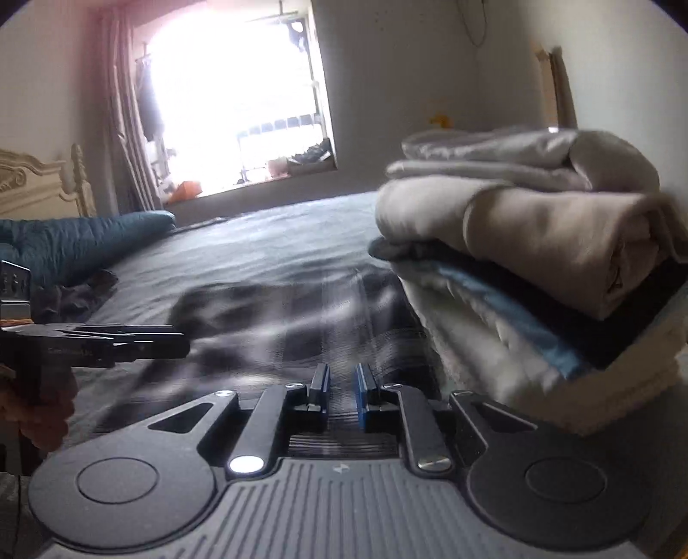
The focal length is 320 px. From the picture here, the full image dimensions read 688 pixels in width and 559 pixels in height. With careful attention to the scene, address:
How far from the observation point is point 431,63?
183.4cm

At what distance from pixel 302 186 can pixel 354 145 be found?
0.49 meters

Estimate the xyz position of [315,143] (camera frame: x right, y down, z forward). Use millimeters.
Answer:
(-234, -1346, 2615)

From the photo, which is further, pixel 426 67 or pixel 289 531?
pixel 426 67

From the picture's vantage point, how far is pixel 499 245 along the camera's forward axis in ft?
0.43

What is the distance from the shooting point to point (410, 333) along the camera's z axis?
0.21 m

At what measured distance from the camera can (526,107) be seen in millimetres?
1493

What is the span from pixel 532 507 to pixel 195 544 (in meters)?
0.06

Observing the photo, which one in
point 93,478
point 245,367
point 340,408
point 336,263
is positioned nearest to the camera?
point 93,478

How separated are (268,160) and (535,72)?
2.14 metres

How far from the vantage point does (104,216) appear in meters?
1.79

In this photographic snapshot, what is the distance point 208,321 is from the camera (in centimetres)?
27.3

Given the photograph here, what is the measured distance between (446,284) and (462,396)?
121 mm

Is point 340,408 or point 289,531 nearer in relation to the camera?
point 289,531

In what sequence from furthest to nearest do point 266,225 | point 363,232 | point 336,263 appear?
point 266,225 → point 363,232 → point 336,263

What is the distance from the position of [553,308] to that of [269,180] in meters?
2.40

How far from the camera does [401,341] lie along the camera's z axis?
199 mm

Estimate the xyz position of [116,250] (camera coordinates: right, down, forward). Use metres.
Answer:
(-0.995, -0.199, 1.156)

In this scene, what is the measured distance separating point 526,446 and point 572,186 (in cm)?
12.9

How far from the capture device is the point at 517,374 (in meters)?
0.14

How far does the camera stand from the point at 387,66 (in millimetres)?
1854

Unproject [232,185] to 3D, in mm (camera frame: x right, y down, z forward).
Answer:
(-880, -888, 2386)

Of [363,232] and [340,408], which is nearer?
[340,408]
